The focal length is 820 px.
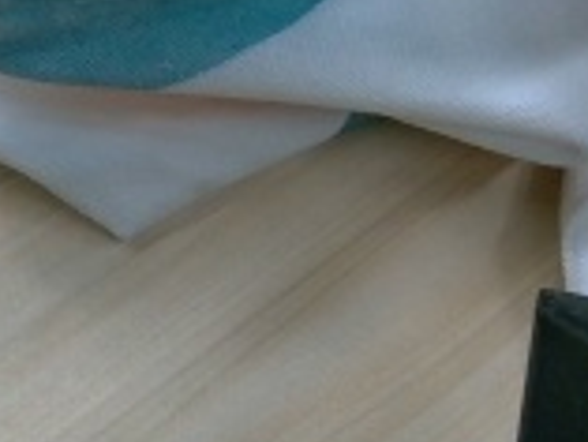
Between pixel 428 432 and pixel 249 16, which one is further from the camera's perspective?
pixel 428 432

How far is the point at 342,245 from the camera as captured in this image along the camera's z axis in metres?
0.178

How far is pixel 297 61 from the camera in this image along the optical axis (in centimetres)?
14.0

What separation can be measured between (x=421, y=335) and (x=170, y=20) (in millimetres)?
84

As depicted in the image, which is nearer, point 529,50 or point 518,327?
point 529,50

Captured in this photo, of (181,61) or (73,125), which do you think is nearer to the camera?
(181,61)

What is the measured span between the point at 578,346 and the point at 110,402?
0.320 feet

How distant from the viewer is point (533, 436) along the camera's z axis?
0.100m

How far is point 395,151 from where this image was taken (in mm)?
189

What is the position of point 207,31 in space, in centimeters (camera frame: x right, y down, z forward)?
(-1.4, -3.0, 13.2)

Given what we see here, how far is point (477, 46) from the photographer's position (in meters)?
0.148

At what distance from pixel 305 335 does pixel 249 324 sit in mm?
12

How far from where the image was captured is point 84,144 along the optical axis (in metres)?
0.158

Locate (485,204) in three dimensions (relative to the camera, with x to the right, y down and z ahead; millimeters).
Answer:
(41, -3, 187)

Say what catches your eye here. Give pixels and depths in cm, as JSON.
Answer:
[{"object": "white tote bag", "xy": [323, 1], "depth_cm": 13.7}]

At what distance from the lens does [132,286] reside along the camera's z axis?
169 millimetres

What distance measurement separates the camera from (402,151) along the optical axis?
0.622 feet

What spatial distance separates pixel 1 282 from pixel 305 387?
0.220ft
